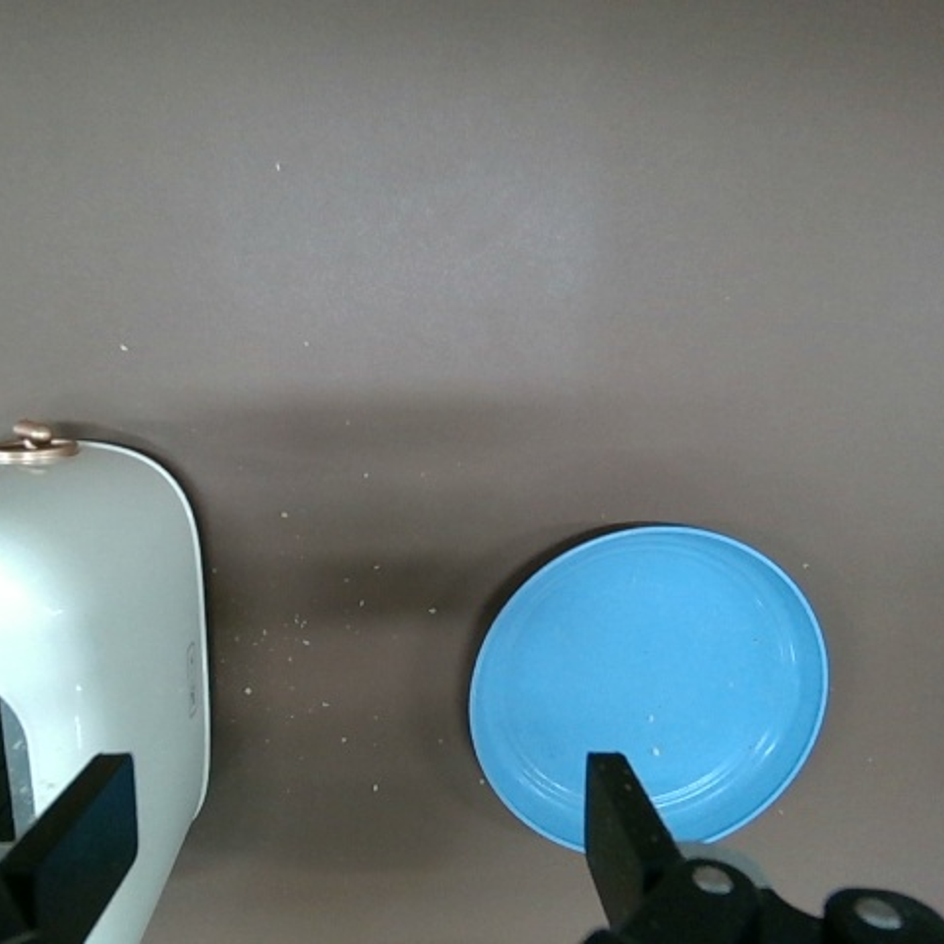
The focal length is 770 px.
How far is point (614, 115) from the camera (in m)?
0.377
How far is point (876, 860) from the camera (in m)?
0.470
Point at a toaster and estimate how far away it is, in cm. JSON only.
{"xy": [0, 600], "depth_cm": 25.1}
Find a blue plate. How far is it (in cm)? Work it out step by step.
Location: (661, 644)
Edges: (471, 696), (826, 674)
Size in pixels = sqrt((826 - 471)**2 + (696 - 674)**2) = 356 px
Actual size ~ 19.8 cm
Distance = focal length * actual size / size in pixels = 770 * 19.8 / 356 = 42.8 cm
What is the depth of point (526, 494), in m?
0.415
